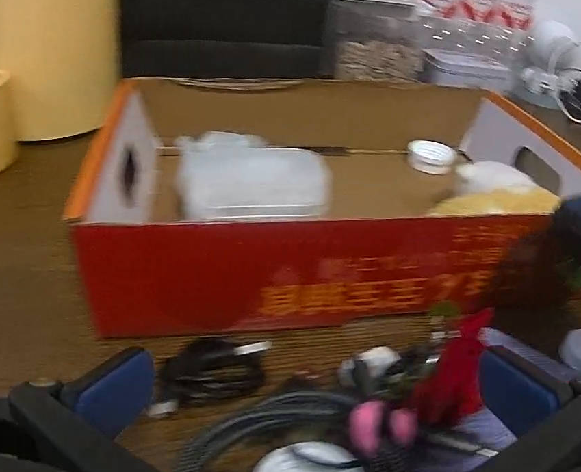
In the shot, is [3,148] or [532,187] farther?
[3,148]

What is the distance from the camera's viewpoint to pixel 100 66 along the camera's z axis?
0.451 meters

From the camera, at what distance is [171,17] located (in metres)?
0.540

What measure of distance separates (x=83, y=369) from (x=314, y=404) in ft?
0.386

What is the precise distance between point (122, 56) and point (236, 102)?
0.755ft

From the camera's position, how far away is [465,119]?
460 mm

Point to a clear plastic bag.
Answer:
(252, 179)

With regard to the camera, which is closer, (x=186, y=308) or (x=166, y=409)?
(x=166, y=409)

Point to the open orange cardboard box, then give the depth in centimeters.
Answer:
[252, 275], 23.8 centimeters

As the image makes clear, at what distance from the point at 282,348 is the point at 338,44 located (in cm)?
42.8

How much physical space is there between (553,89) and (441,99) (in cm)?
37.0

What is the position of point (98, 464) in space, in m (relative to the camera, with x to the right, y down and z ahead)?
(-0.029, 0.034, 0.068)

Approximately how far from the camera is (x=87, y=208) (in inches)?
8.91

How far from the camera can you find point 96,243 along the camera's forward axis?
0.214 metres

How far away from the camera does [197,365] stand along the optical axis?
0.727ft

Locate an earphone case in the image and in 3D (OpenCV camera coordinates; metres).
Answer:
(307, 470), at (0.006, 0.088, 0.179)

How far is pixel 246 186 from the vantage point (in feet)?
0.754

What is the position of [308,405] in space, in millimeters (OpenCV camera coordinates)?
(7, 67, 195)

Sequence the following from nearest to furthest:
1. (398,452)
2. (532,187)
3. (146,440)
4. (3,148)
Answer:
(398,452), (146,440), (532,187), (3,148)

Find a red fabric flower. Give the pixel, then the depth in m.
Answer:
[454,377], 0.181 m

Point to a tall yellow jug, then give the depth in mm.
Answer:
(54, 1), 386 mm

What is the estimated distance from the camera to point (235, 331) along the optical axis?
0.845 ft
